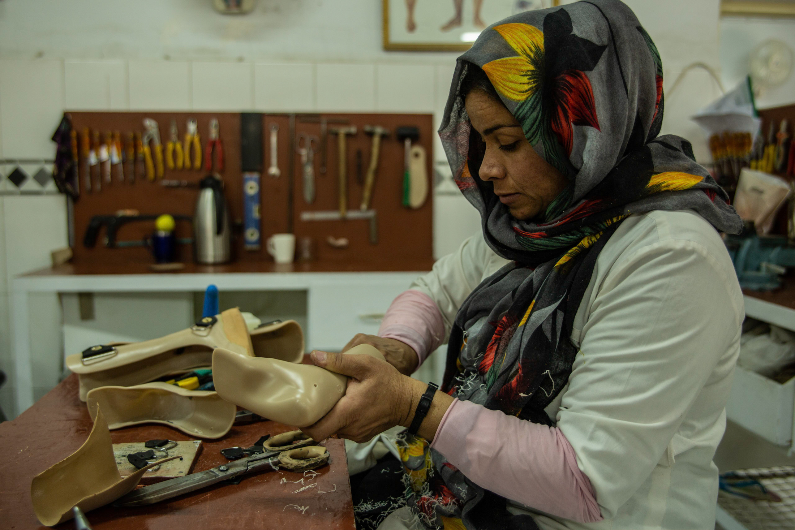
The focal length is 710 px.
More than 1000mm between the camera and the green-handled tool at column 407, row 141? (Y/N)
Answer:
Y.
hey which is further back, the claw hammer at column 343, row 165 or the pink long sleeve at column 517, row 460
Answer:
claw hammer
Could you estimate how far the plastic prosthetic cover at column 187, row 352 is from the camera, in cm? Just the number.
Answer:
115.9
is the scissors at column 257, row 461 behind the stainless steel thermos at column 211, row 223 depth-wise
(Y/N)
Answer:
N.
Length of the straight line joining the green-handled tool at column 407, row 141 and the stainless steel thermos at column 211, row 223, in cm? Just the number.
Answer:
63.7
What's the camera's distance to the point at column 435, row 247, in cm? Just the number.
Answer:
225.9
